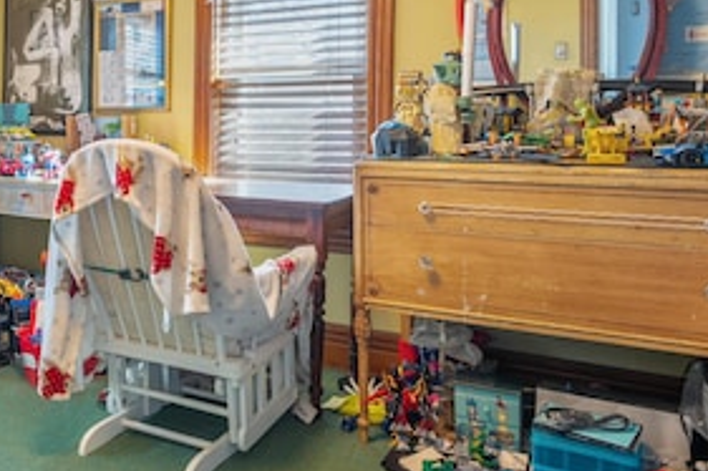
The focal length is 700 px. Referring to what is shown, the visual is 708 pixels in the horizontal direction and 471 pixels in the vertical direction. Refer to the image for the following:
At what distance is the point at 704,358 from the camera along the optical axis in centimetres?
259

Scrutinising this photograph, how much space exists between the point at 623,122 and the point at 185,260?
4.90 ft

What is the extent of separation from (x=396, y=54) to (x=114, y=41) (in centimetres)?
162

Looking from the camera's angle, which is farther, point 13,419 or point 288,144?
point 288,144

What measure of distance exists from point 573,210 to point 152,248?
1.29 metres

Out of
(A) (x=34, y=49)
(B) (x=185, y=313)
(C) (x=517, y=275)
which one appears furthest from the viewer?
(A) (x=34, y=49)

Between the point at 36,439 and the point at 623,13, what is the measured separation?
2.72m

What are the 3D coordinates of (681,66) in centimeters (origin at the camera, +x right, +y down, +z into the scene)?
(116, -65, 288)

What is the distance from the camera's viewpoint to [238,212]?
112 inches

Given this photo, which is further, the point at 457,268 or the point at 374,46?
the point at 374,46

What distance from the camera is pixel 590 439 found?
7.80 feet

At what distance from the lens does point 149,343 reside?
2378mm

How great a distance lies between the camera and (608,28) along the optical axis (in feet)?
9.60

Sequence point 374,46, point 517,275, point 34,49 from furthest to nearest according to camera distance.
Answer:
point 34,49, point 374,46, point 517,275

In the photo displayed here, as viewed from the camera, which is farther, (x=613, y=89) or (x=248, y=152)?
(x=248, y=152)

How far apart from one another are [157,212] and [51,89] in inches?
94.8

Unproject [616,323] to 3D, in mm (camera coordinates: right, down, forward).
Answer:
(738, 243, 2390)

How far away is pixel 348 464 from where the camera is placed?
2.55 m

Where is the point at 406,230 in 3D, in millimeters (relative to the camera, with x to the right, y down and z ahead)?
(154, -29, 2547)

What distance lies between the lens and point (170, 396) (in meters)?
2.56

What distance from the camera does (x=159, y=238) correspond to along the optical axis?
1.99 meters

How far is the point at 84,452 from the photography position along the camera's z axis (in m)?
2.41

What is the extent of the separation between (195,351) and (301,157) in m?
1.43
